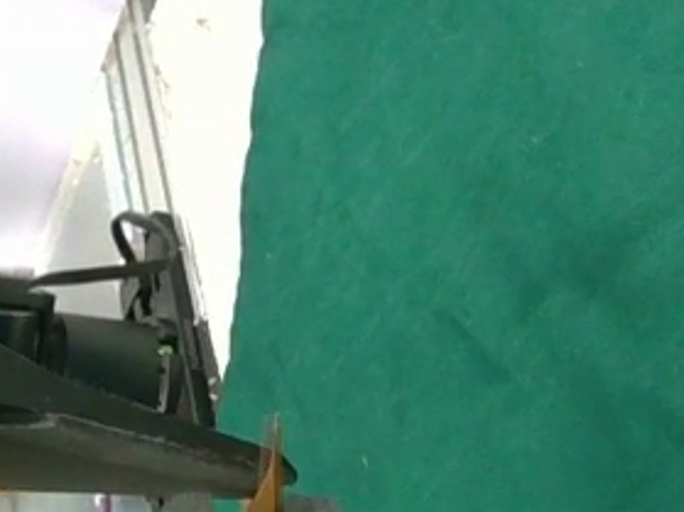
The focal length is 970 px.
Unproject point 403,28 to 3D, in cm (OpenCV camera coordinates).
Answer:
(2.1, -7.7, 34.5)

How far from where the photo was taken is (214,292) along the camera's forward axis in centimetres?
47.0

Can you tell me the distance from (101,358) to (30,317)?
0.04 metres

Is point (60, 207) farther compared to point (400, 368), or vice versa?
point (60, 207)

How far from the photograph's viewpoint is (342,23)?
382 mm

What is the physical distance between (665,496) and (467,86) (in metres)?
0.14

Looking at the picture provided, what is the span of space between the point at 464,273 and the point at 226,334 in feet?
0.61

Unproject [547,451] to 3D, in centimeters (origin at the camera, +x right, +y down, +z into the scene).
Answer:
(5.4, 5.1, 25.0)

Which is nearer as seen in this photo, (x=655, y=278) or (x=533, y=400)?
(x=655, y=278)

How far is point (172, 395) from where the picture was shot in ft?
1.53

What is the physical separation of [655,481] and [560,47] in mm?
121

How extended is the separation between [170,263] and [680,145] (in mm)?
325

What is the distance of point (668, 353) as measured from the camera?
224 mm

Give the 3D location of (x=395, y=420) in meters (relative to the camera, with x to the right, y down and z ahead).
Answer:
(0.017, 0.053, 0.310)

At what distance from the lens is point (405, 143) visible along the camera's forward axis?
1.087ft

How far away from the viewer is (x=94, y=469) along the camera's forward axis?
0.541 feet

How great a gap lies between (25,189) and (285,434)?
1.535 feet

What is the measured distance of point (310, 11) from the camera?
406mm

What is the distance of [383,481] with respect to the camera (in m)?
0.31

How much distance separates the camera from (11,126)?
2.344 feet

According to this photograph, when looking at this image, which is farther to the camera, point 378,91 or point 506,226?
point 378,91

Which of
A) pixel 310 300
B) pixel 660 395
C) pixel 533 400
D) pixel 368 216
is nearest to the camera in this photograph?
pixel 660 395

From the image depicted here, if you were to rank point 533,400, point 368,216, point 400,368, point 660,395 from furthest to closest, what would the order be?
point 368,216 → point 400,368 → point 533,400 → point 660,395
